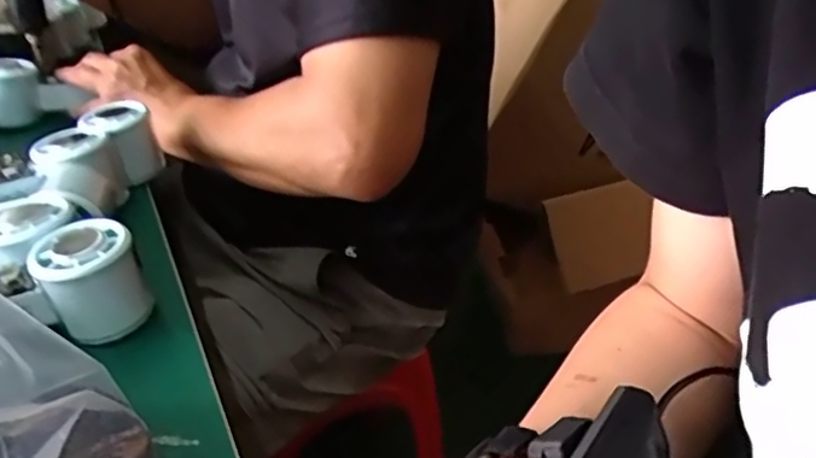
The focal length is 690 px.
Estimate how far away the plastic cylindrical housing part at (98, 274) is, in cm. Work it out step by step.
Opposite edges: (65, 225), (122, 337)
True size ≈ 7.7 cm
Apparent size = √((122 - 65)² + (337 - 225)²) = 126 px
Distance from the camera = focal length × true size / apparent size = 690 × 7.7 / 126 = 42.2 cm
